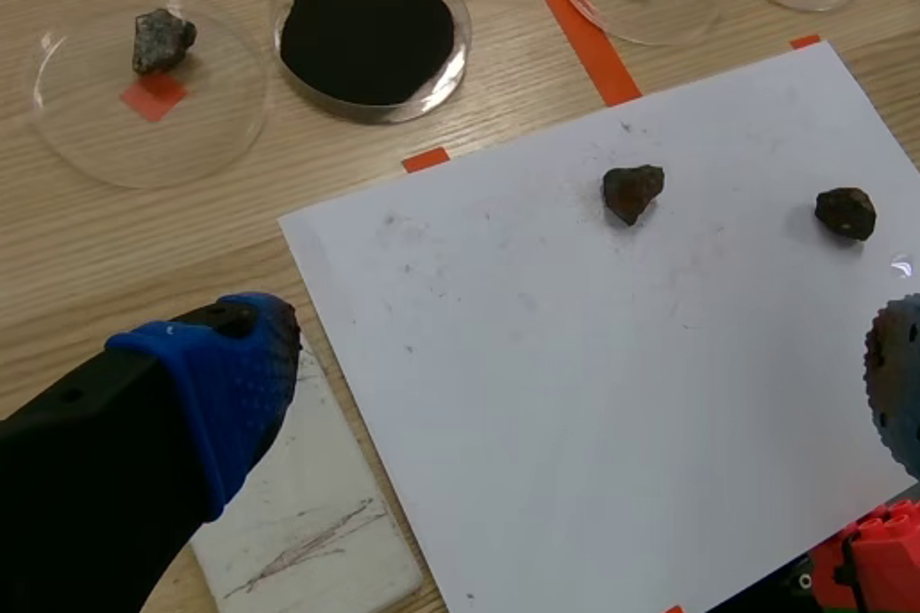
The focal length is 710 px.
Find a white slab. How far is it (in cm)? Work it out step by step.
Location: (313, 545)
Opposite edges: (194, 553), (368, 466)
Size in the image = √((368 - 194)² + (553 - 466)²) = 195 px
Actual size ≈ 6.2 cm
Depth = focal length × actual size / size in the image = 710 × 6.2 / 195 = 22.6 cm
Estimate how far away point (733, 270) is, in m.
0.317
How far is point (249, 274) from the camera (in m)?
0.275
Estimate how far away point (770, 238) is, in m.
0.327
